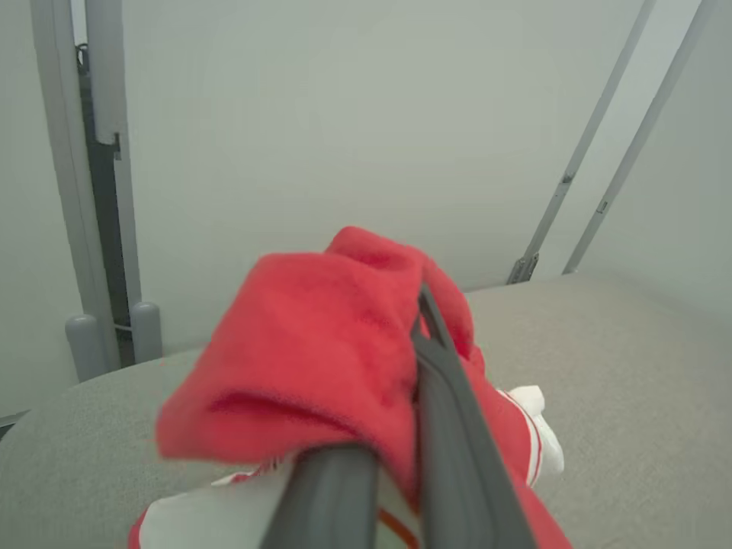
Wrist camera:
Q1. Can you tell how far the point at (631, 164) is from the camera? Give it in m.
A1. 0.889 m from the camera.

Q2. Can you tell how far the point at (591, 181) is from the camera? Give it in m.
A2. 1.001 m from the camera.

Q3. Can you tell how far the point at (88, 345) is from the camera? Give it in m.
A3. 0.586 m from the camera.

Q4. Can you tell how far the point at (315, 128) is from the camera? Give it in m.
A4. 0.580 m from the camera.

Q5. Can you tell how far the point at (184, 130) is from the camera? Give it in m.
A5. 0.495 m from the camera.

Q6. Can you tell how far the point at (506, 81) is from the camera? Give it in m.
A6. 0.718 m from the camera.

